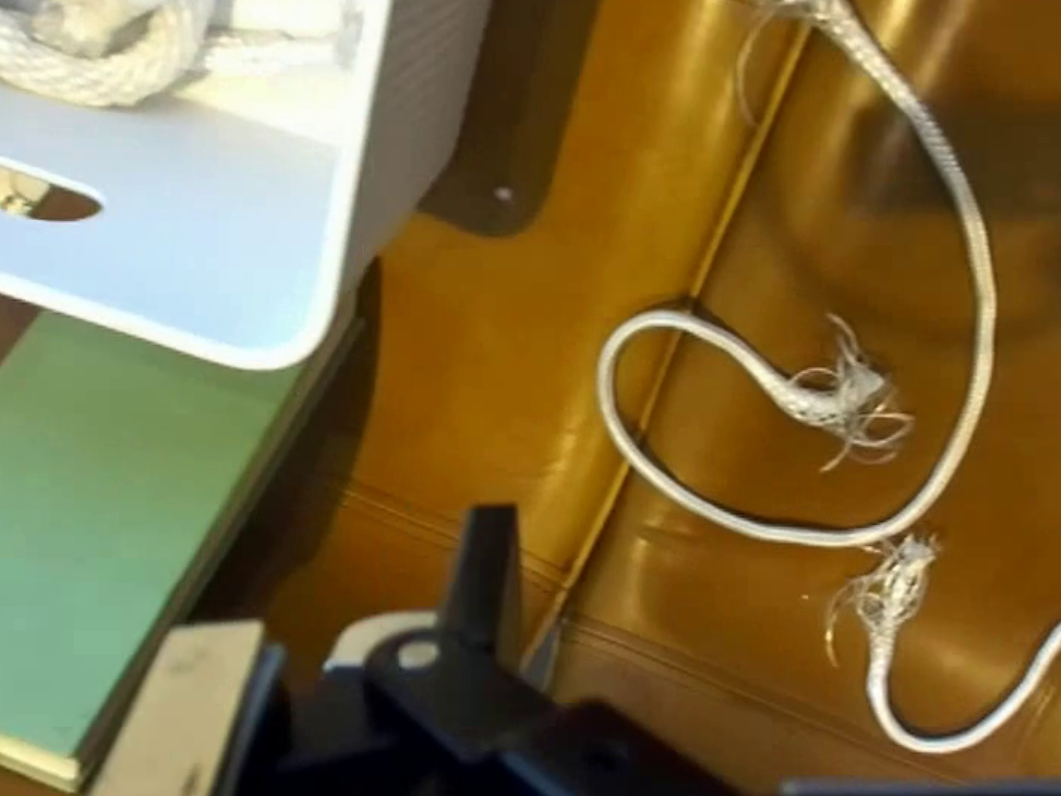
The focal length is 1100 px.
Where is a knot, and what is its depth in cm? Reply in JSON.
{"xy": [839, 398], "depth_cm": 44.0}
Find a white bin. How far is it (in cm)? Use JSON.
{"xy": [256, 179], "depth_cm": 39.3}
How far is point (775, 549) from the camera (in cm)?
47.4
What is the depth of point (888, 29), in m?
0.380
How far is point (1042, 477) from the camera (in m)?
0.442
